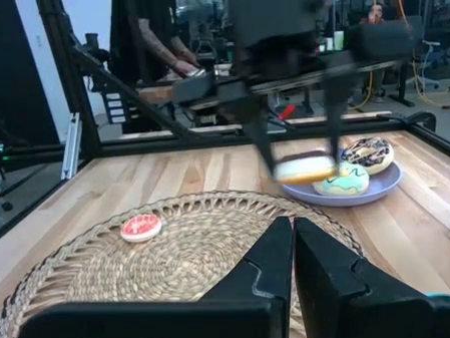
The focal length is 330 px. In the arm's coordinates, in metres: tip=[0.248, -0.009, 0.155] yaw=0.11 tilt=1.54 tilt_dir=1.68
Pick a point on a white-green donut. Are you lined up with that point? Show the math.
White-green donut: pixel (349, 185)
Spot straight below the gripper: below the image
Error right in the image ≈ 0.091 m
Error up in the image ≈ 0.331 m
Image right, in the arm's axes = (cos(yaw), sin(yaw)) = (cos(0.11), sin(0.11)) = (0.994, 0.110)
Image up, in the arm's axes = (-sin(yaw), cos(yaw)) = (-0.110, 0.994)
Move = error right × image right + error up × image up = 0.091 × (0.994, 0.110) + 0.331 × (-0.110, 0.994) = (0.054, 0.339) m
Target = tip + move = (0.248, -0.009) + (0.054, 0.339) = (0.302, 0.330) m
Length of the move = √(0.054² + 0.339²) = 0.343 m
Lined up (within 0.02 m)? 0.343 ≥ 0.02, so no
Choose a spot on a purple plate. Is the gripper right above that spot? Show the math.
Purple plate: pixel (384, 181)
Spot straight below the gripper: below the image
Error right in the image ≈ 0.155 m
Error up in the image ≈ 0.370 m
Image right, in the arm's axes = (cos(yaw), sin(yaw)) = (cos(0.11), sin(0.11)) = (0.994, 0.110)
Image up, in the arm's axes = (-sin(yaw), cos(yaw)) = (-0.110, 0.994)
Move = error right × image right + error up × image up = 0.155 × (0.994, 0.110) + 0.370 × (-0.110, 0.994) = (0.113, 0.385) m
Target = tip + move = (0.248, -0.009) + (0.113, 0.385) = (0.361, 0.376) m
Length of the move = √(0.113² + 0.385²) = 0.401 m
Lined up (within 0.02 m)? 0.401 ≥ 0.02, so no
